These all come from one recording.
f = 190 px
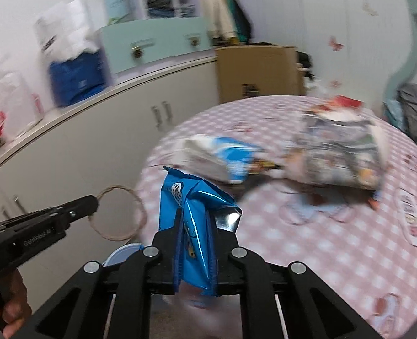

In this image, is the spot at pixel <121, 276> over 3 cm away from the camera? Yes.
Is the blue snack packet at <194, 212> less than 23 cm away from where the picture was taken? Yes.
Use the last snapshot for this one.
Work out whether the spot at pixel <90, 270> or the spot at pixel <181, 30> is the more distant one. The spot at pixel <181, 30>.
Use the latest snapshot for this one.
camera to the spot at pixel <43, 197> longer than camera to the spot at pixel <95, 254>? No.
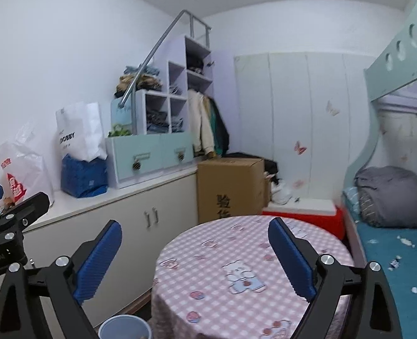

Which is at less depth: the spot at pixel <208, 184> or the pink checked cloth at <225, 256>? The pink checked cloth at <225, 256>.
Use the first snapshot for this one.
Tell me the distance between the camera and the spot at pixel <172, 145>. Around 33.2 cm.
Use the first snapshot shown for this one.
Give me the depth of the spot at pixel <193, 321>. Around 11.3 cm.
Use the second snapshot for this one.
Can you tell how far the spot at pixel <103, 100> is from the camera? Around 120.5 cm.
